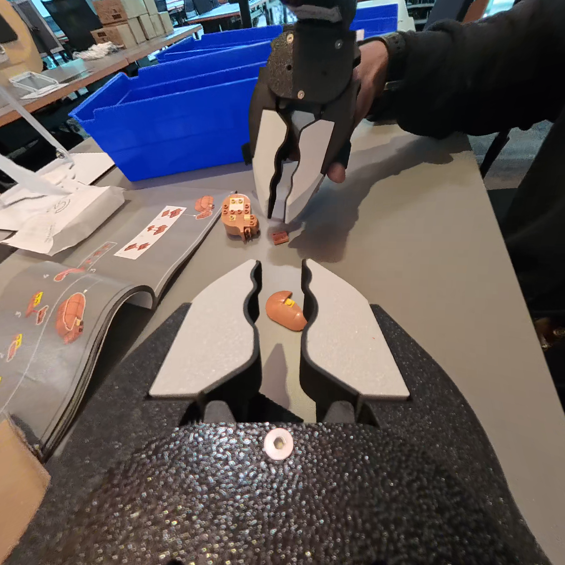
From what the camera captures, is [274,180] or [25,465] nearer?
[25,465]

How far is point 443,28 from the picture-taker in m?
0.233

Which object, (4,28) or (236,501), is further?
(4,28)

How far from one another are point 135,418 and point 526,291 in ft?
0.920

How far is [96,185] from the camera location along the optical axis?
0.402 metres

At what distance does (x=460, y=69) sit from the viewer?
9.45 inches

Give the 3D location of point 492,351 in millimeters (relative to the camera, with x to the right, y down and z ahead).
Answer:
(148, 48, 167)

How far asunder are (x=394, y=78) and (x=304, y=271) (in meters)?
0.261

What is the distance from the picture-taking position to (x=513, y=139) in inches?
65.24

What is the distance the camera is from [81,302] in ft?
0.644

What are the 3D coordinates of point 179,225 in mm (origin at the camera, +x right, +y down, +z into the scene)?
(-131, -71, 299)

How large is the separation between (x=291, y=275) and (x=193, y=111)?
0.870 feet

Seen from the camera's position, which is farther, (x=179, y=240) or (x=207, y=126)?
(x=207, y=126)

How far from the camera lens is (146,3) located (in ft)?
6.743

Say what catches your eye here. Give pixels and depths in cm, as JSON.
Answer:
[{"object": "open instruction booklet", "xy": [171, 232], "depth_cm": 29.2}, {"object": "yellow stud", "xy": [290, 303], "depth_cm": 20.7}, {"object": "grey table", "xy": [413, 275], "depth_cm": 21.4}, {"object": "light-brown studded assembly", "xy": [240, 218], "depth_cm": 26.4}]

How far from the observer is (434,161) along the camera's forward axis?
12.26 inches

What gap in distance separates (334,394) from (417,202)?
0.275m

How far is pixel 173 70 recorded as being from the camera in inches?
17.00
